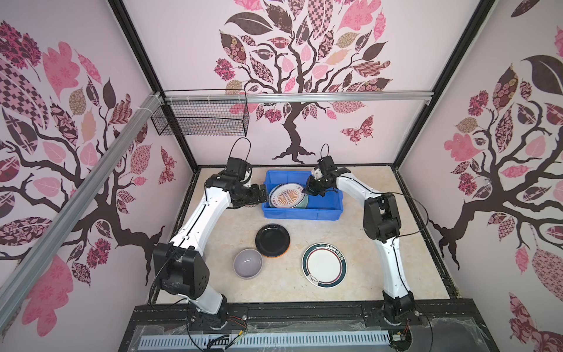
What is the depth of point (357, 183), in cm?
71.6
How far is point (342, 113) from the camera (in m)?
1.041
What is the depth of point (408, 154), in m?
1.179
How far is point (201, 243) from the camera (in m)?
0.470
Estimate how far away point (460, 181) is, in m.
0.834
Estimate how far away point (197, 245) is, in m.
0.452
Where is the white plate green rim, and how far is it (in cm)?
(324, 265), 86.9 cm
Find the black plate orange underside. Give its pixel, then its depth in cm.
(272, 240), 92.9 cm
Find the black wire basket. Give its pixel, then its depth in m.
(175, 118), 0.991 m
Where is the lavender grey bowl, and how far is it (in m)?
(248, 263), 0.869 m
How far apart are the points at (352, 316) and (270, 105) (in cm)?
93.1
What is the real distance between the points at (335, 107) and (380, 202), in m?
0.558
